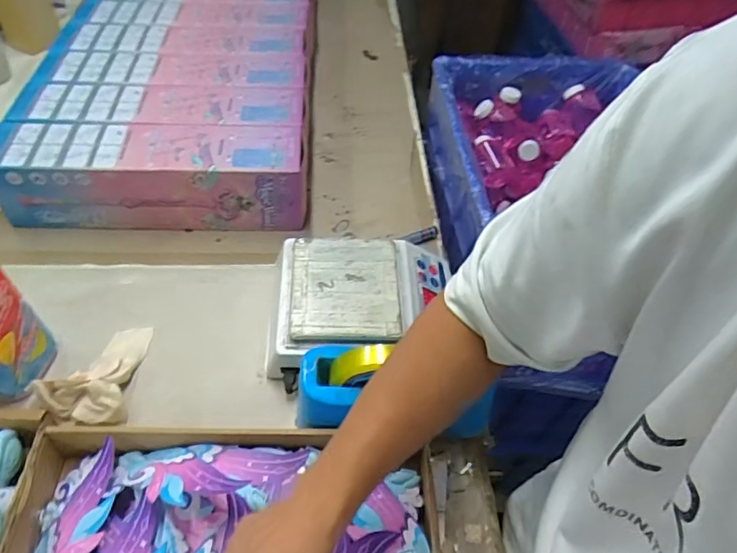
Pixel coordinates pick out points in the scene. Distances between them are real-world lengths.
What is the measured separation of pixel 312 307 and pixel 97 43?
1.982ft

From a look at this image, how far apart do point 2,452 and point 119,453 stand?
4.26 inches

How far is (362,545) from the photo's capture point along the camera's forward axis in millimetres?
465

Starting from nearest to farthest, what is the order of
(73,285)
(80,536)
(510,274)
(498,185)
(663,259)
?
(663,259)
(510,274)
(80,536)
(73,285)
(498,185)

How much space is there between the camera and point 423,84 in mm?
2448

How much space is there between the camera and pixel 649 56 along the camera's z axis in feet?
5.613

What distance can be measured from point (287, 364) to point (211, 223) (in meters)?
0.267

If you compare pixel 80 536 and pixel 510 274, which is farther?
pixel 80 536

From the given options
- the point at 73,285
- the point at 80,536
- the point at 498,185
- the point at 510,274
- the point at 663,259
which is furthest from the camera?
the point at 498,185

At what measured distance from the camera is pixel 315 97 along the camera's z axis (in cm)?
98.4

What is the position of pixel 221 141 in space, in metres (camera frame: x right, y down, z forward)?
(-0.199, -0.182, 0.696)

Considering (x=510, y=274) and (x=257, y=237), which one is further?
(x=257, y=237)

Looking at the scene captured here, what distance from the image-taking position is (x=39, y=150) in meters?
0.653

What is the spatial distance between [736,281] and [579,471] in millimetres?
180

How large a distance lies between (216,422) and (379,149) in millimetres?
551

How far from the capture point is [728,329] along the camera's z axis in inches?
8.34

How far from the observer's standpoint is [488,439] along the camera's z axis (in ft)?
1.881

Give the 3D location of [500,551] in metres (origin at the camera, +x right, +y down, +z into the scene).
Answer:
(0.127, 0.268, 0.507)

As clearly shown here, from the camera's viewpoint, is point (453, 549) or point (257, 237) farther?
point (257, 237)

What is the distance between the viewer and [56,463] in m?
0.495

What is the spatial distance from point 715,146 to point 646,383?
0.120 metres

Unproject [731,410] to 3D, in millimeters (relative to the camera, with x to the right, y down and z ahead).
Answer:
(142, 53, 213)

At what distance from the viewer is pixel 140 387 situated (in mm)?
577
